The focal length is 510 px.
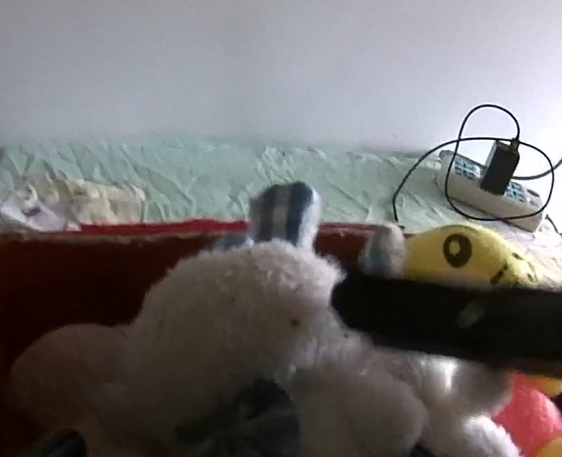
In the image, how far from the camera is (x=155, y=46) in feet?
1.878

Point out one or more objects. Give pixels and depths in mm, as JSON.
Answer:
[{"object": "red box", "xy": [62, 281], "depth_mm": 238}, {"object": "green sheet", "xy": [200, 178], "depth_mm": 574}, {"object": "rabbit", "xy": [282, 363], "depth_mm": 131}, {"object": "power strip", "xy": [468, 188], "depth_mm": 680}]

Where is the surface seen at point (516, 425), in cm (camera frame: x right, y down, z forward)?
(10.9, 8.5, 20.4)

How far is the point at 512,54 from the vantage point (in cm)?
74.6

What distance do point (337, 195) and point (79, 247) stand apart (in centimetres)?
42.1

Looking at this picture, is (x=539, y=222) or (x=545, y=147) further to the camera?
(x=545, y=147)

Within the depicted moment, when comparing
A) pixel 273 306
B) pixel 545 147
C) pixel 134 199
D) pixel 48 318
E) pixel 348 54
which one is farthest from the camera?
pixel 545 147

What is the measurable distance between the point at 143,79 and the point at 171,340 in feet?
1.685

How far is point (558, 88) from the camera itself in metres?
0.816

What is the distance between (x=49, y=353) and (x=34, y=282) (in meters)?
0.057

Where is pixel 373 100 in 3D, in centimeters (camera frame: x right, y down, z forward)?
(13.3, -18.5, 71.6)

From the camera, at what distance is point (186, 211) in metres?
0.510

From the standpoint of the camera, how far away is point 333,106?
0.702 metres

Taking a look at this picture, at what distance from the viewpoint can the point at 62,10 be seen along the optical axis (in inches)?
19.92

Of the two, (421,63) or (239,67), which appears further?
(421,63)

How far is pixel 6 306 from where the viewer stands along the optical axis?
23.2 cm

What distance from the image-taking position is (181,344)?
0.454 feet
